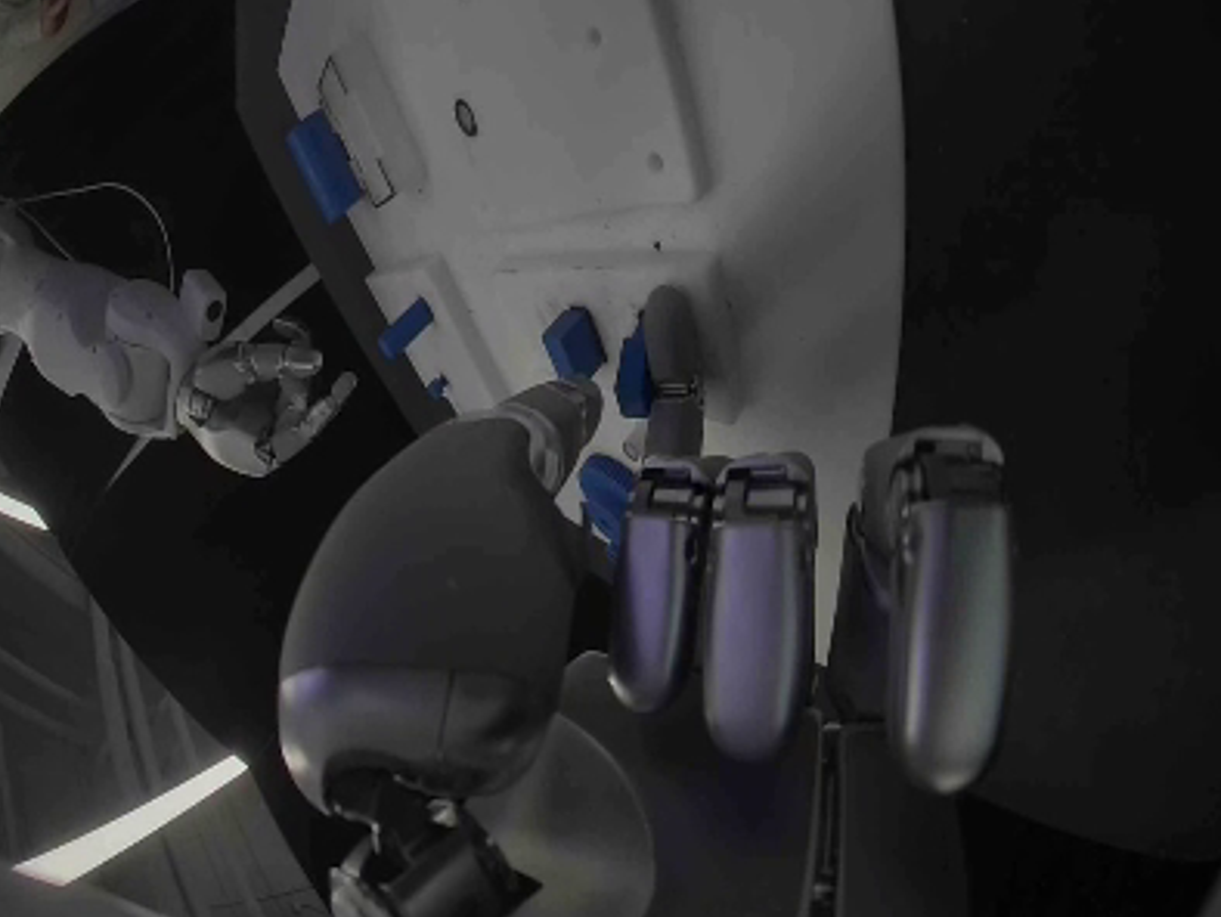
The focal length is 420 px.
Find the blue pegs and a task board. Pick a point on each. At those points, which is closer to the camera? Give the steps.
Blue pegs: pixel (584, 342), depth ≈ 16.3 cm
Task board: pixel (627, 17), depth ≈ 8.2 cm
Depths: 8.2 < 16.3
Closer: task board
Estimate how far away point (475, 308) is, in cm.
24.9
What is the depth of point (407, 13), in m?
0.121
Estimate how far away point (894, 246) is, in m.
0.082
